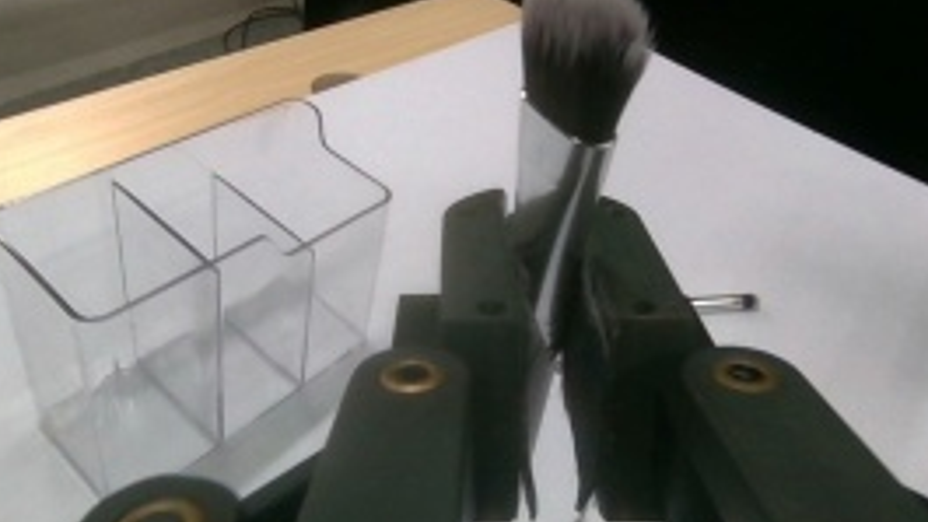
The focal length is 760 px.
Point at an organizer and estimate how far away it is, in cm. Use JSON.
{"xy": [187, 264], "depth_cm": 24.7}
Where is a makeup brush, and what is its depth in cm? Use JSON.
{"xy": [590, 40], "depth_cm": 7.6}
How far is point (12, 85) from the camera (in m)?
1.553
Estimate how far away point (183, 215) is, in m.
0.291
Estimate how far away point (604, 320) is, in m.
0.079
